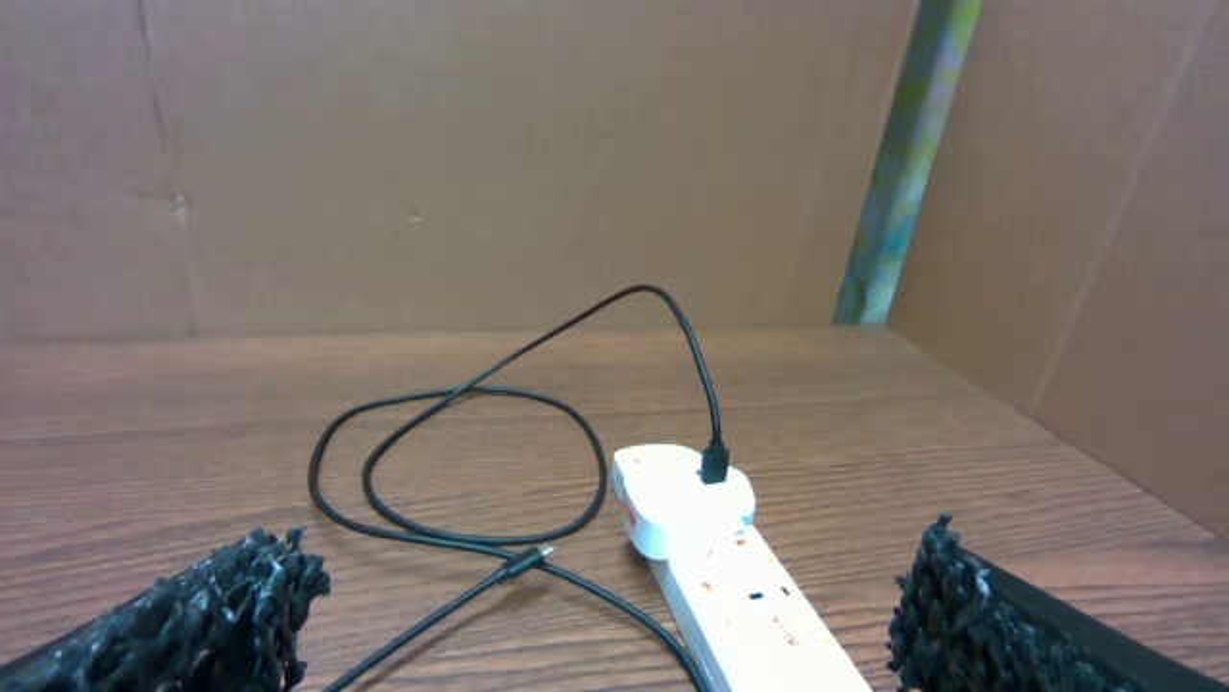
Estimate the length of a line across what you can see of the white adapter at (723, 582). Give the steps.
True size ≈ 6.3 cm
Edges: (672, 612), (772, 554)
Size in the image = √((772 - 672)² + (612 - 554)²) = 116 px
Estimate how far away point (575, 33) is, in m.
0.534
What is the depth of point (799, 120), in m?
0.613
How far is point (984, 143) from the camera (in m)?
0.592
